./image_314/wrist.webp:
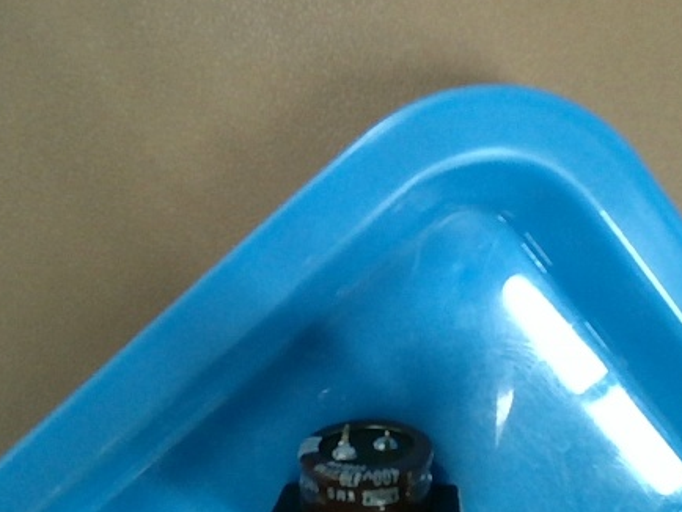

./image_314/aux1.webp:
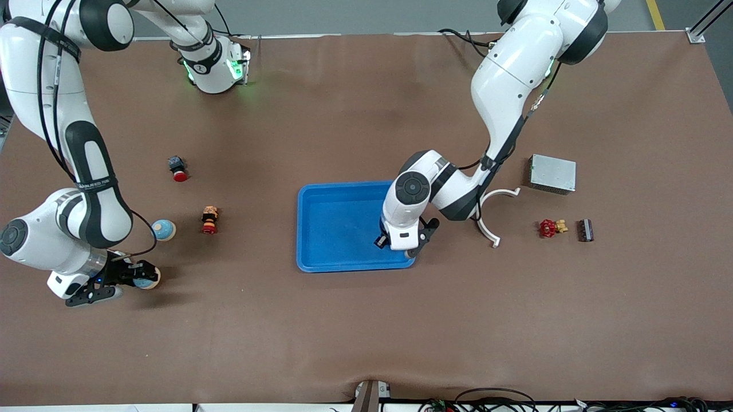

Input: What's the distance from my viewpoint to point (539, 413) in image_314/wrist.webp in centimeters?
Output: 14.7
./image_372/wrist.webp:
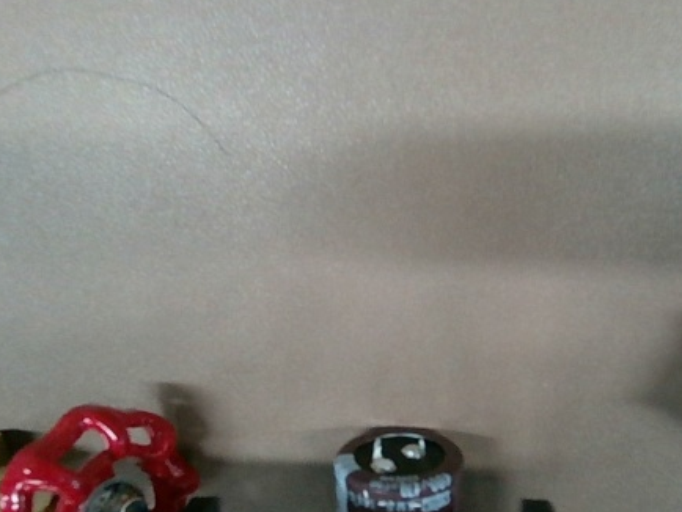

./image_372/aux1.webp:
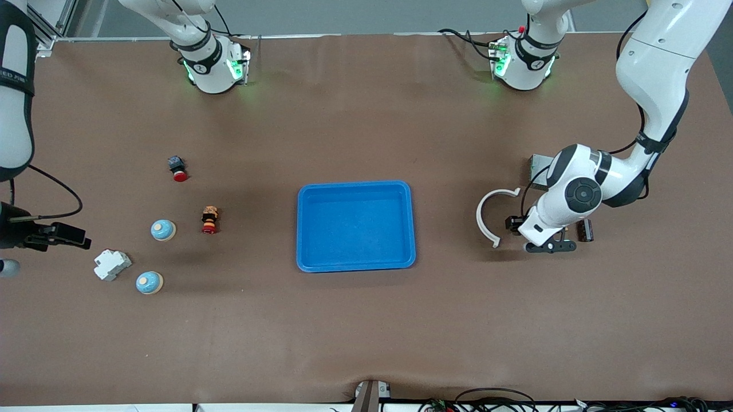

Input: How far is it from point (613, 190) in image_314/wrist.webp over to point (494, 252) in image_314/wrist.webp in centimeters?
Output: 3.6
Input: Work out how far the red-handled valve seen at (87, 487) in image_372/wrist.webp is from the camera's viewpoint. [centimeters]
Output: 13.2
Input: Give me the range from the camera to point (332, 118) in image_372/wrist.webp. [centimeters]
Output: 14.5
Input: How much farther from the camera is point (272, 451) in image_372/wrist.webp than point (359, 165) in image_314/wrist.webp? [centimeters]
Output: 4.9
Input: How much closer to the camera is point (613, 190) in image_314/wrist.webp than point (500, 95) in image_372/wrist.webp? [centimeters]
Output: 2.6
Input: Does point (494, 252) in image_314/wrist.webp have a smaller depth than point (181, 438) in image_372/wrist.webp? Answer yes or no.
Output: yes
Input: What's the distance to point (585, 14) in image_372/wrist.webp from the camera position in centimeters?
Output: 13.1
